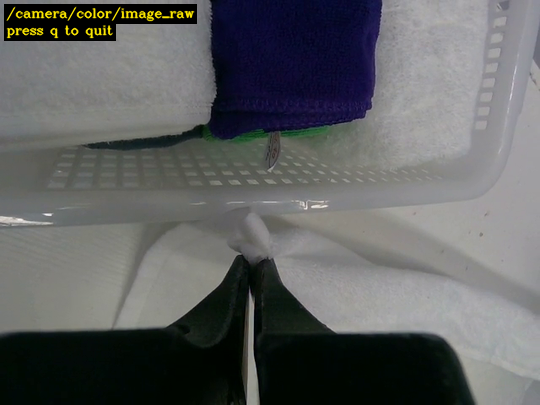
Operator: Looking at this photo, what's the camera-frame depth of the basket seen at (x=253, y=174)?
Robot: 0.191 m.
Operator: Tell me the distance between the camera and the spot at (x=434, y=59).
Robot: 0.200 m.
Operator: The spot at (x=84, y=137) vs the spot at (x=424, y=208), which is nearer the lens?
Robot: The spot at (x=84, y=137).
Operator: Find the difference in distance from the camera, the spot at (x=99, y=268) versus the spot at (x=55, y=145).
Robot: 0.141 m.
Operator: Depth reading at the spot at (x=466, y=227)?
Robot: 0.406 m.
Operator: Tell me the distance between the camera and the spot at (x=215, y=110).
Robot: 0.155 m.
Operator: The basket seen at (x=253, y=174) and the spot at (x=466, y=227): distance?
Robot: 0.333 m.
